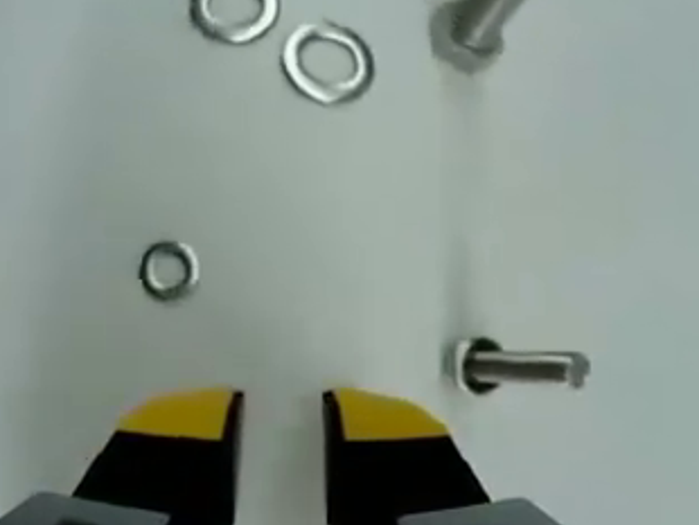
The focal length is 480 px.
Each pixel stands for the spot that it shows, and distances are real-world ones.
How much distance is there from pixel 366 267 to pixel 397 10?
4.25 inches

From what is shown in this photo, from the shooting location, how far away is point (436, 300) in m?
0.163

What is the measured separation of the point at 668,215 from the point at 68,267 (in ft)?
0.854

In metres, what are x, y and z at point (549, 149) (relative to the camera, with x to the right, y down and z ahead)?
(0.085, -0.044, 0.186)

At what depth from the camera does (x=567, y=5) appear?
0.207 meters

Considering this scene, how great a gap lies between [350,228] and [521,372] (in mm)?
73

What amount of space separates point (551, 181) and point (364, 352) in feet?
0.337

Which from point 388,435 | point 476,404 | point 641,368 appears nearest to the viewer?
point 388,435

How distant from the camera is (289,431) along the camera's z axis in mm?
145

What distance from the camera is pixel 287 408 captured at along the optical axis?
0.146 m

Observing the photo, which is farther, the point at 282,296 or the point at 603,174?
the point at 603,174

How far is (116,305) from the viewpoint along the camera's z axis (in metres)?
0.137

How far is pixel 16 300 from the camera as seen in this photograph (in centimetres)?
12.8

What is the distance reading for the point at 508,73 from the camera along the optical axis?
7.38 inches

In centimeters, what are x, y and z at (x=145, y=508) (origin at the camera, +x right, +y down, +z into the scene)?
(-3.0, 4.2, 6.6)

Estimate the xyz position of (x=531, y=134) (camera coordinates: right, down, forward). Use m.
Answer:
(0.077, -0.050, 0.185)

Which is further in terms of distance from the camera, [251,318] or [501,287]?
[501,287]

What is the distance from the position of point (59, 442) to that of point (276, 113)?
0.135 metres

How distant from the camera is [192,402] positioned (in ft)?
0.330

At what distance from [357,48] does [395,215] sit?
0.066 meters

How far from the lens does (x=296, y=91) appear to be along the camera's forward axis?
0.162 metres

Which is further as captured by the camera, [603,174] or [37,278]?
[603,174]

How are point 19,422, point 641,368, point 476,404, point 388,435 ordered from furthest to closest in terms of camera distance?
point 641,368 > point 476,404 > point 19,422 > point 388,435
